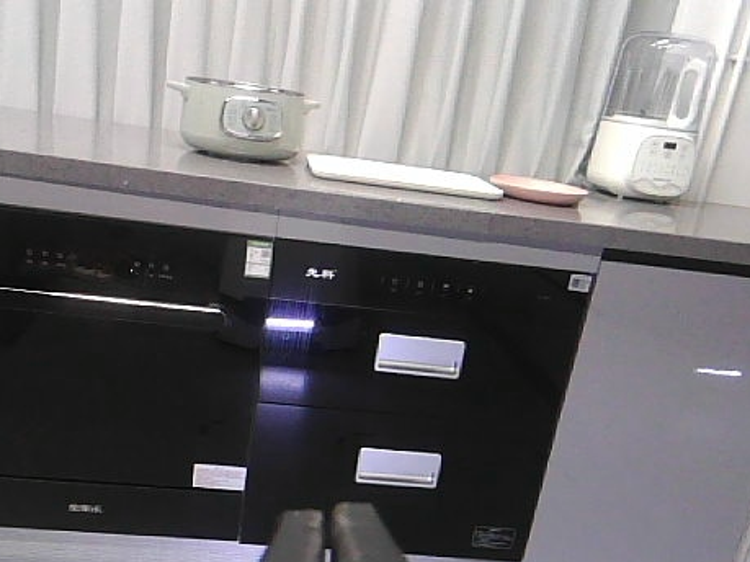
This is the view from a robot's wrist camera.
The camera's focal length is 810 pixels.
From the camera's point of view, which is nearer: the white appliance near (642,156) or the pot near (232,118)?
the pot
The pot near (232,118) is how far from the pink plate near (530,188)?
2 feet
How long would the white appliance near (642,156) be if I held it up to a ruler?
1 foot
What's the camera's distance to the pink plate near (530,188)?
5 feet
